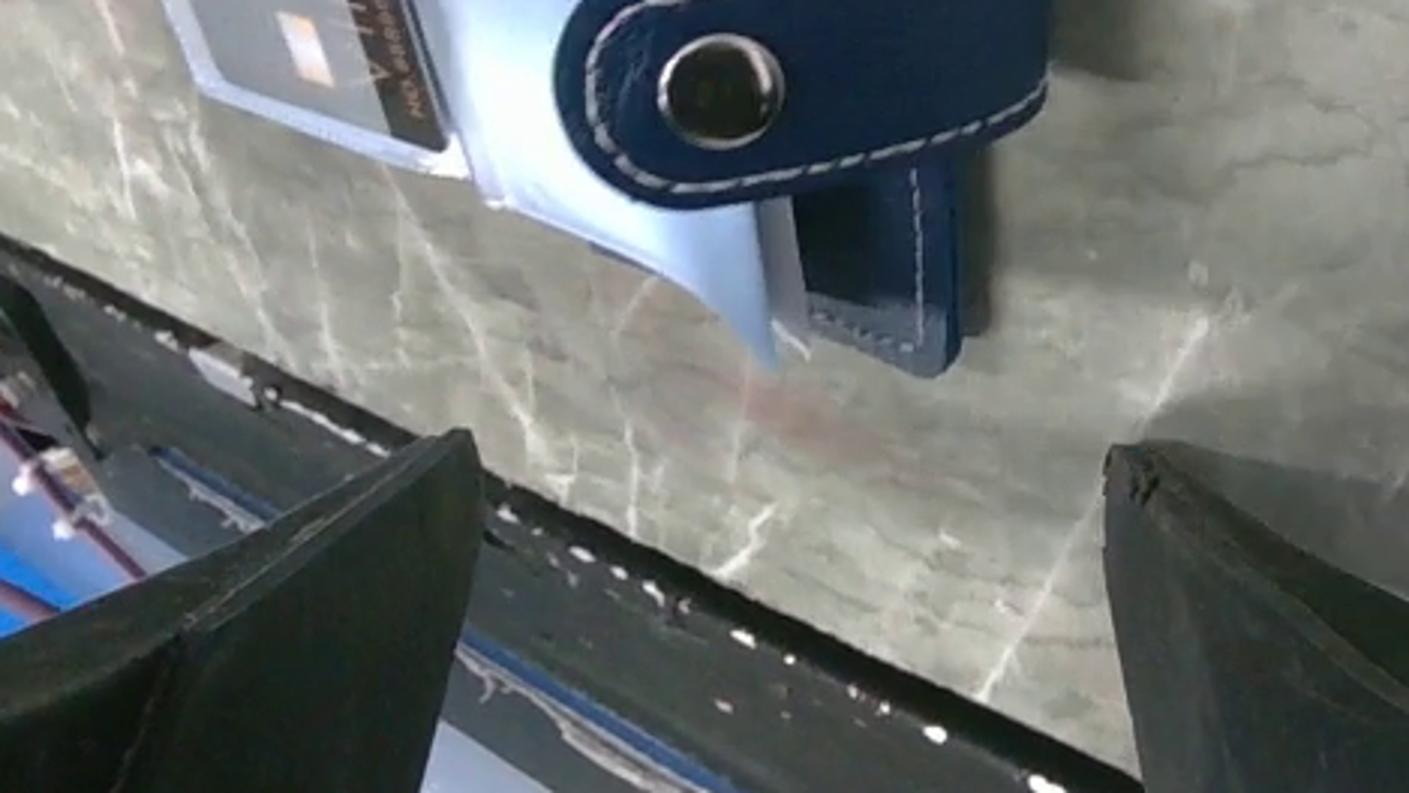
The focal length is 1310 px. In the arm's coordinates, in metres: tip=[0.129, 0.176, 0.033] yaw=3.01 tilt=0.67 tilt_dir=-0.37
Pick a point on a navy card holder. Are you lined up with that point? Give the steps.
Navy card holder: at (797, 64)
Where the gripper would land if it went straight down: (868, 381)
Gap right in the picture ≈ 0.009 m (measured parallel to the ground, though from here the point appears left of the landing spot)
Gap up in the picture ≈ 0.060 m
Picture right, in the arm's axes = (cos(yaw), sin(yaw)) = (cos(3.01), sin(3.01)) = (-0.991, 0.131)
Picture up, in the arm's axes = (-sin(yaw), cos(yaw)) = (-0.131, -0.991)
Move = gap right · picture right + gap up · picture up = 0.009 · (-0.991, 0.131) + 0.060 · (-0.131, -0.991) = (-0.017, -0.058) m
Target = tip + move = (0.129, 0.176) + (-0.017, -0.058) = (0.112, 0.118) m
Length of the move = √((-0.017)² + (-0.058)²) = 0.060 m
Lined up (within 0.02 m)? 0.060 ≥ 0.02, so no
